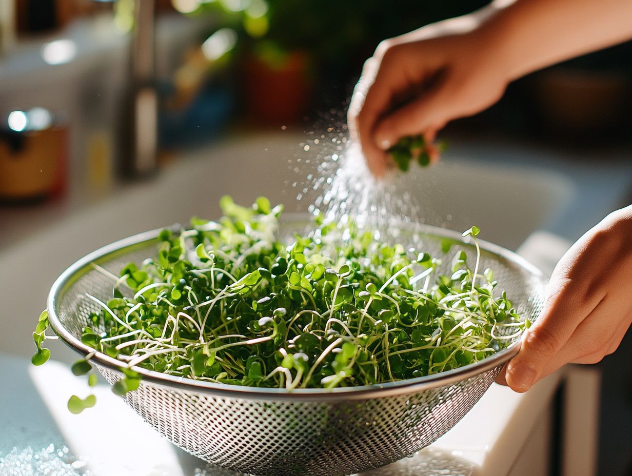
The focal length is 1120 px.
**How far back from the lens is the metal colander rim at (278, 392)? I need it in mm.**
646 mm

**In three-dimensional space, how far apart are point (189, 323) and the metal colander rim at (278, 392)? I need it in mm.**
125 mm

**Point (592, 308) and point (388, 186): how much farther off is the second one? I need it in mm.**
216 mm

